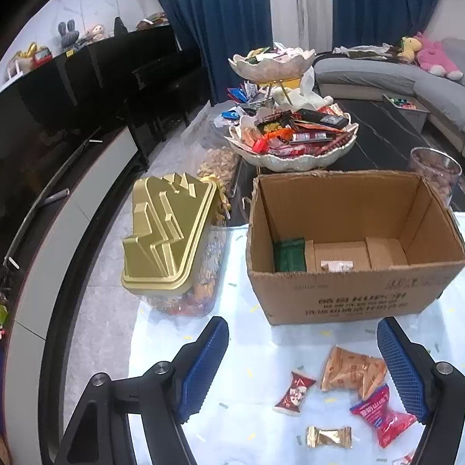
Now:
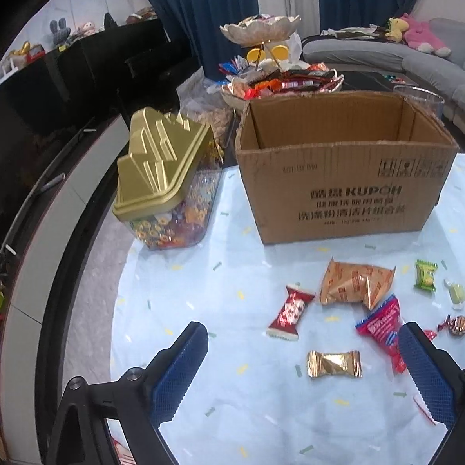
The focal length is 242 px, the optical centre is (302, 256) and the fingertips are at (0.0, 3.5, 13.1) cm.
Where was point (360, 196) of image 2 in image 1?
[366, 300]
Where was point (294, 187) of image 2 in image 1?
[304, 297]
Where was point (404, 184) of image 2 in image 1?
[410, 291]
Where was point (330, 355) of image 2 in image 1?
[327, 431]
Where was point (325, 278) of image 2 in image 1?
[327, 364]
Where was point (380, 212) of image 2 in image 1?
[383, 307]
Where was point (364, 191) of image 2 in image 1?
[370, 298]
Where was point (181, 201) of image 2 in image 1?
[190, 286]
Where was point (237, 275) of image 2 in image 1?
[246, 354]
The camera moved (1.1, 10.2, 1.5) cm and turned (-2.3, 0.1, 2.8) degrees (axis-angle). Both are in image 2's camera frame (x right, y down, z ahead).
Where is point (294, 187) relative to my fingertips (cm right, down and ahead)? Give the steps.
Same point in image 1: (304, 297)
Lens distortion: small
With the camera's turn undone = (304, 297) rotated by (2.3, -0.1, -2.8) degrees = (305, 287)
Shift in y = 287 - 187 = 100 px
Pixels from centre = 287 - 256 = 31 px
Depth = (focal length * move down - pixels from centre * move ahead) / shift = (242 * 10.2 - 31 * 1.5) / 100 = (2468.4 - 46.5) / 100 = 2421.9 / 100 = 24.2 cm
Right of the camera: about -0.8 cm
Down from the camera: about -7.2 cm
From the fingertips = (right, down, depth) - fingertips = (-0.8, -7.2, 24.2) - (0.0, 3.5, 13.1) = (-0.8, -10.7, 11.1) cm
Would the fingertips close on that exact spot? no
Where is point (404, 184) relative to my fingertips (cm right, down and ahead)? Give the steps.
Same point in image 1: (410, 291)
Lens distortion: too large to triangulate
Depth: about 23.9 cm
Right of the camera: about 11.2 cm
Down from the camera: about -7.9 cm
From the fingertips = (right, down, depth) - fingertips = (11.2, -7.9, 23.9) - (0.0, 3.5, 13.1) = (11.2, -11.4, 10.8) cm
Would the fingertips close on that exact spot? no
